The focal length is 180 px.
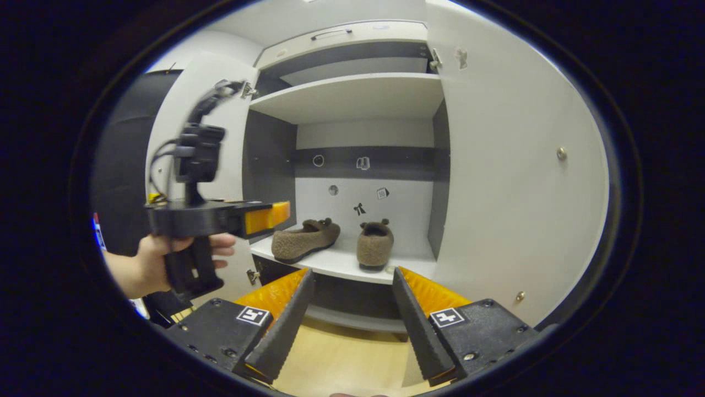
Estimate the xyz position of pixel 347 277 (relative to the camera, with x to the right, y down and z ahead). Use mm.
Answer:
(-13, 169, 323)

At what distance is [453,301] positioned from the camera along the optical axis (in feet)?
0.26

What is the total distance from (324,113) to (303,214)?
0.41 m

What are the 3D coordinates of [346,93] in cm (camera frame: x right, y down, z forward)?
(-1.7, -28.7, 33.2)

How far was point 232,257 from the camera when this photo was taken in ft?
1.12

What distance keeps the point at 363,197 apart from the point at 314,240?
249 mm

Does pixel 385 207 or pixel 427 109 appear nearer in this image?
pixel 427 109

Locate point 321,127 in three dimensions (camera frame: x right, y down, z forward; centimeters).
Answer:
(-11.9, -31.0, 57.6)

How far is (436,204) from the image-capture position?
437 mm

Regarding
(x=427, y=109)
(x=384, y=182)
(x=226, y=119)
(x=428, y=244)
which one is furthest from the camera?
(x=384, y=182)

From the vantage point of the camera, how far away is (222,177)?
12.65 inches

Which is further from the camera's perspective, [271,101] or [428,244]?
[428,244]

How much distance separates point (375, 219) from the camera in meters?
0.57

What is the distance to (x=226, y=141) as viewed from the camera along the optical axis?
1.034 feet

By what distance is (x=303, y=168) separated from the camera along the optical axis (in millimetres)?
618

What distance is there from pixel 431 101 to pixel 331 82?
24.1cm

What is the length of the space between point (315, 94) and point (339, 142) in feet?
0.81

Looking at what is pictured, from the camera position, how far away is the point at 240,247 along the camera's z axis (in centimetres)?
37.3

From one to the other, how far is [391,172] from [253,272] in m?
0.54

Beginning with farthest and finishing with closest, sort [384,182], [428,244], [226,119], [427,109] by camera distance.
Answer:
[384,182] → [428,244] → [427,109] → [226,119]

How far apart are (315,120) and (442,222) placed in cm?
53.3

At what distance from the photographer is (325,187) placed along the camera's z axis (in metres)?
0.61
